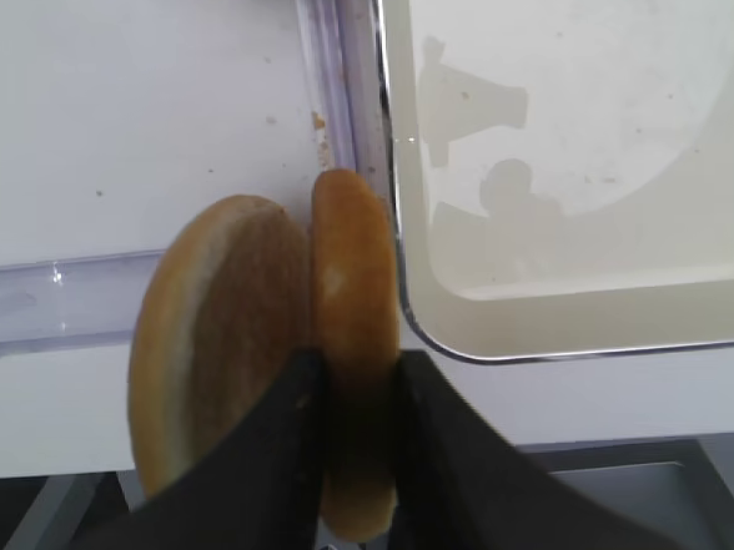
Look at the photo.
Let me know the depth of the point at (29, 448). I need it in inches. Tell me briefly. 10.0 in.
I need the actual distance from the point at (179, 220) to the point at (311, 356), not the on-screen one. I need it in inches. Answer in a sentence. They're about 4.4 in apart.
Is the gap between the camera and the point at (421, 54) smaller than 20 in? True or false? true
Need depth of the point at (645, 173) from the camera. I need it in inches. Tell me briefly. Around 7.7 in.
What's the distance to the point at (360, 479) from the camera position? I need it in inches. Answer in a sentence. The point at (360, 479) sits about 4.6 in away.
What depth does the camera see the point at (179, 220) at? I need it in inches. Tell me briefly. Approximately 8.1 in.
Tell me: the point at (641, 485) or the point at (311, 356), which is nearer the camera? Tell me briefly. Should be the point at (311, 356).
